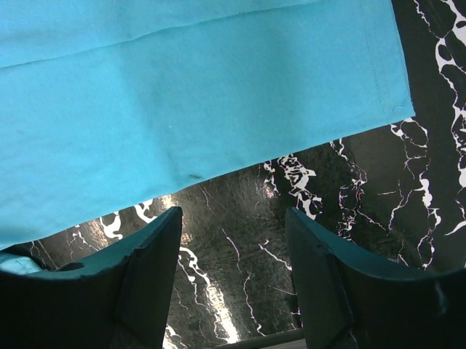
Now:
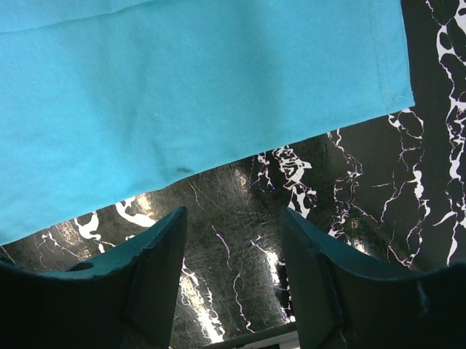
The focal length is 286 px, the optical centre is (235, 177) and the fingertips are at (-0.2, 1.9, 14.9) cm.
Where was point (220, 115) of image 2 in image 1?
[228, 126]
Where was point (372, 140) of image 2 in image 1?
[375, 149]
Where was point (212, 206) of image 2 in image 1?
[222, 211]
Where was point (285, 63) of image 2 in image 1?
[286, 79]
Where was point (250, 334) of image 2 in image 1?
[261, 337]
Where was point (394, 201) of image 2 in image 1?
[401, 209]
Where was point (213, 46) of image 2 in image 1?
[220, 65]
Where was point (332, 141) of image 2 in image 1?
[335, 150]
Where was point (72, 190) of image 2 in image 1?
[96, 192]
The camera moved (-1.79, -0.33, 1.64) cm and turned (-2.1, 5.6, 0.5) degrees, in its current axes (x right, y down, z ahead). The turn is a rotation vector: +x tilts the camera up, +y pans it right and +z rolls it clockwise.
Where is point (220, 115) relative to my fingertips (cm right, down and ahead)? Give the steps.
Match in image 1: (228, 126)
Lens distortion: small
Without the rotation = (228, 126) rotated by (2.1, -5.6, -0.5) degrees = (199, 115)
Parallax in x = 199 - 220 = -21 px
Pixels from centre = 199 - 235 = -36 px
Depth = (focal length · move right - pixels from centre · move ahead) / parallax = (286 · (-1.79) - (-36) · 1.64) / (-21) = (-511.94 - (-59.04)) / (-21) = -452.9 / (-21) = 21.6 cm
Right of the camera = (x - centre x) · depth / focal length = (220 - 235) · 21.6 / 286 = -1.1 cm
Down from the camera = (y - centre y) · depth / focal length = (115 - 177) · 21.6 / 286 = -4.7 cm
From the fingertips = (right, down, depth) - fingertips = (-1.1, -4.7, 21.6) - (-0.2, 1.9, 14.9) = (-0.9, -6.6, 6.7) cm
If I closed now, would that point be between the fingertips? no
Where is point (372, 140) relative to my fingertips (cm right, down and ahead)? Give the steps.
Match in image 1: (375, 149)
Lens distortion: small
Without the rotation = (375, 149) rotated by (2.1, -5.6, -0.5) degrees = (342, 139)
Parallax in x = 342 - 372 = -30 px
Pixels from centre = 342 - 235 = 107 px
Depth = (focal length · move right - pixels from centre · move ahead) / parallax = (286 · (-1.79) - 107 · 1.64) / (-30) = (-511.94 - 175.48) / (-30) = -687.42 / (-30) = 22.9 cm
Right of the camera = (x - centre x) · depth / focal length = (372 - 235) · 22.9 / 286 = 11.0 cm
Down from the camera = (y - centre y) · depth / focal length = (140 - 177) · 22.9 / 286 = -3.0 cm
From the fingertips = (right, down, depth) - fingertips = (11.0, -3.0, 22.9) - (-0.2, 1.9, 14.9) = (11.2, -4.9, 8.0) cm
If I closed now, would that point be between the fingertips? no
